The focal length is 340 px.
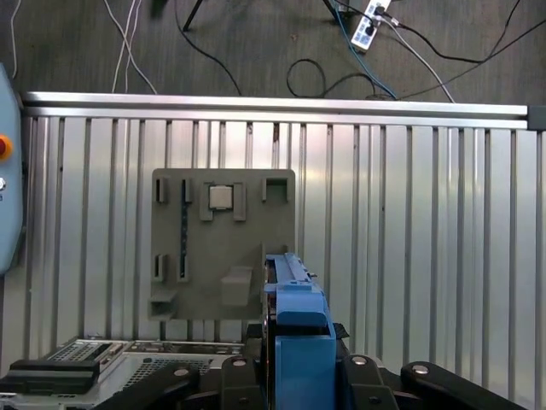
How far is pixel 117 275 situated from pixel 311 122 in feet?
1.200

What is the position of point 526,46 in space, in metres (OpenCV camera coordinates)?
(1.057, -0.670, 1.385)

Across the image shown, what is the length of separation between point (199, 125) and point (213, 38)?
103.5cm

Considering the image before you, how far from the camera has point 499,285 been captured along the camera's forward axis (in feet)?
1.644

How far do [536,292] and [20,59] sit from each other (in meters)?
1.806

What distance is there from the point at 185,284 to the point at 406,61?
1.315 meters

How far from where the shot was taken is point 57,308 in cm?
49.5

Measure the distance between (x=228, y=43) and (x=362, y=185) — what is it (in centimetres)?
110.9

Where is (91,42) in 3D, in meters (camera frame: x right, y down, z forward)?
(-0.728, -0.676, 1.361)

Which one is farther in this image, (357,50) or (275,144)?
(357,50)

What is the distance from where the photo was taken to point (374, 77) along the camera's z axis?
1.366 m

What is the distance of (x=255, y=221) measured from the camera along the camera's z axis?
1.606ft

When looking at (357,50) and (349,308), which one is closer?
(349,308)

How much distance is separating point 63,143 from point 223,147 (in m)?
0.239

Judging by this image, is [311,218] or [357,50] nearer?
[311,218]

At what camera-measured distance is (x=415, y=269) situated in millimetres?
501

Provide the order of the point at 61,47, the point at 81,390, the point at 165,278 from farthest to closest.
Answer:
the point at 61,47
the point at 165,278
the point at 81,390

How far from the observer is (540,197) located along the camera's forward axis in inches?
19.97

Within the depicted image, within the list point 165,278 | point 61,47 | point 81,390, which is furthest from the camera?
point 61,47

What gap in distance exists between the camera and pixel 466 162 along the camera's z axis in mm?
505

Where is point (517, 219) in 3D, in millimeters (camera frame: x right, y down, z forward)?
(371, 15, 504)

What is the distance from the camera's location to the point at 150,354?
0.433m

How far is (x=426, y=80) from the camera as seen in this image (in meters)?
1.370
